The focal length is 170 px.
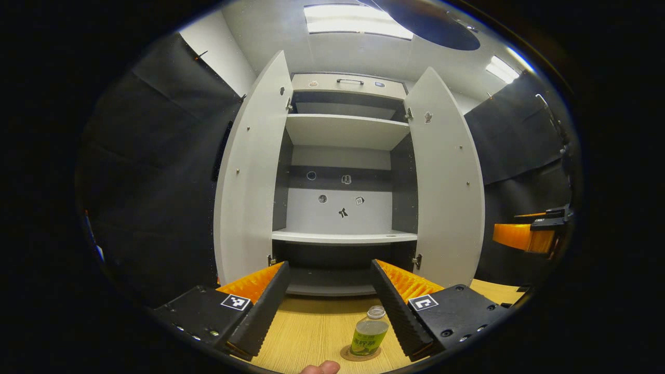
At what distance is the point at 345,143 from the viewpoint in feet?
2.422

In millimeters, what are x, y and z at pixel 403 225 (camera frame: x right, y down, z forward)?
(286, 164, 603)

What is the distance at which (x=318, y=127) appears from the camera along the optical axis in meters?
0.600

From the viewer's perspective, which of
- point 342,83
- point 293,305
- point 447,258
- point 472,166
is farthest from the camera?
point 342,83

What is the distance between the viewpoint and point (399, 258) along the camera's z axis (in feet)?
1.861

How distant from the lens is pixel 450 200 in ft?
1.093

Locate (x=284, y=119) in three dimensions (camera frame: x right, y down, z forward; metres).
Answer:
(-0.159, -0.273, 0.506)

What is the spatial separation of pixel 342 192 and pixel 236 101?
3.598ft

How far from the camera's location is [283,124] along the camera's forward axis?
1.624ft

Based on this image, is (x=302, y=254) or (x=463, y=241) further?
(x=302, y=254)

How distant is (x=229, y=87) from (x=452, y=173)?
4.561ft

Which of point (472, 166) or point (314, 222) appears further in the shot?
point (314, 222)

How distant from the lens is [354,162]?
76.7cm

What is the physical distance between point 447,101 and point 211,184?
1096 millimetres

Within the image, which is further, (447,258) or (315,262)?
(315,262)

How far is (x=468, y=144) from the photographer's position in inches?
10.31

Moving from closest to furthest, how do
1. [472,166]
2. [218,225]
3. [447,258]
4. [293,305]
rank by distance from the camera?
1. [218,225]
2. [472,166]
3. [447,258]
4. [293,305]

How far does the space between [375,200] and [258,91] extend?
0.665 m

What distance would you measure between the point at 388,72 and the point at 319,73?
5.527 feet

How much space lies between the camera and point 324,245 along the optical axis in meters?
0.695

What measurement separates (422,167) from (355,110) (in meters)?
0.434

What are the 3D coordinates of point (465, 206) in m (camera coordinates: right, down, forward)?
(0.295, 0.044, 0.278)

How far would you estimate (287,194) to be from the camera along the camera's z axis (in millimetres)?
725
